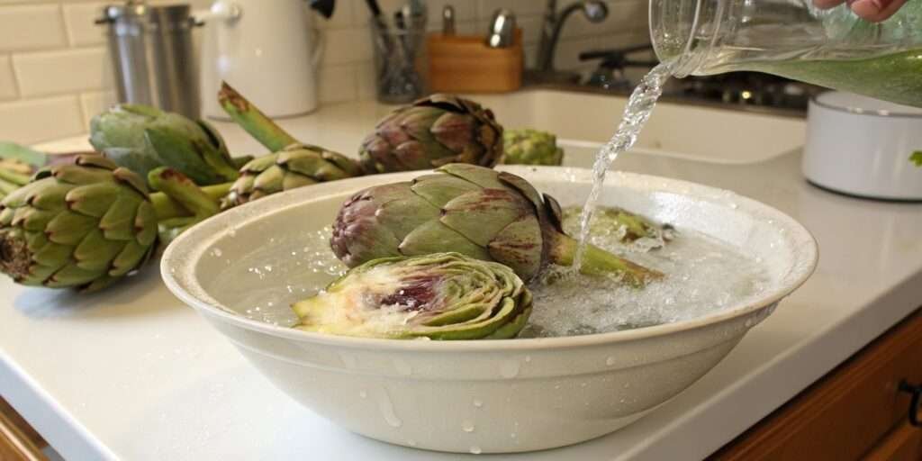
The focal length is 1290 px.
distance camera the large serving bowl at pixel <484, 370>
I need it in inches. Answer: The camera is 24.2 inches from the large serving bowl at pixel <484, 370>.
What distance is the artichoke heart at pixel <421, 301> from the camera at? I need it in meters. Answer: Roughly 0.661 meters.
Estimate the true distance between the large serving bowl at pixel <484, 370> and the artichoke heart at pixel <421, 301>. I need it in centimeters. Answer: I'd say 6.4 centimeters.
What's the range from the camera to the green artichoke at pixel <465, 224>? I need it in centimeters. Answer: 73.6 centimeters or so.
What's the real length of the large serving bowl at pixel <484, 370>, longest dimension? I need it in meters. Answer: 0.311 meters end to end.
